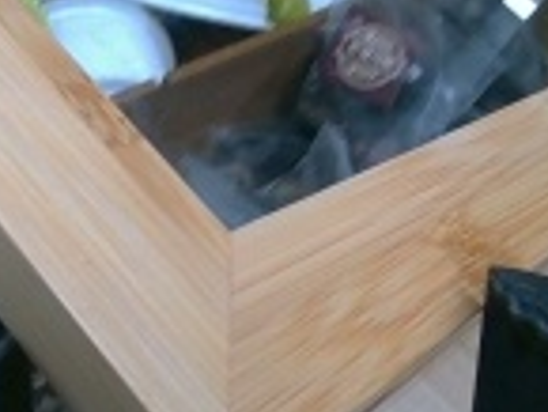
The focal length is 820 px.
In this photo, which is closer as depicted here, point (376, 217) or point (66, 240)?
point (66, 240)

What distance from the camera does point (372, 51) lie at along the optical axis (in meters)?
0.20

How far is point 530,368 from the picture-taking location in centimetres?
9.1

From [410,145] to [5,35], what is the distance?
0.374 feet

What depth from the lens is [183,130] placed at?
7.56 inches

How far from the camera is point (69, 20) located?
0.20 metres

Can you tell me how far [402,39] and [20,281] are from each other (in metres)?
0.13

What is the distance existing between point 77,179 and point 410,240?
4.9 centimetres

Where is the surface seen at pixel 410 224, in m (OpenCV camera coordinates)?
(0.019, 0.003, 0.122)

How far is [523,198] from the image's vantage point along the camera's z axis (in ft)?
0.49

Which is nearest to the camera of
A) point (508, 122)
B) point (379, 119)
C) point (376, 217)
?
point (376, 217)

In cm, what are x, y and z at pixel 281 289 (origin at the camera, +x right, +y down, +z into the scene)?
(0.1, 1.0, 9.6)

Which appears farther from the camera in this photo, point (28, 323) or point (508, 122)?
point (508, 122)

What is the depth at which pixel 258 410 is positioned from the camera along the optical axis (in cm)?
8.5

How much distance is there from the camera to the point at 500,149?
159 mm

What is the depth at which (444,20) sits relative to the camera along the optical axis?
21.5cm

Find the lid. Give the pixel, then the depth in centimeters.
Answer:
(217,285), 9.2 centimeters
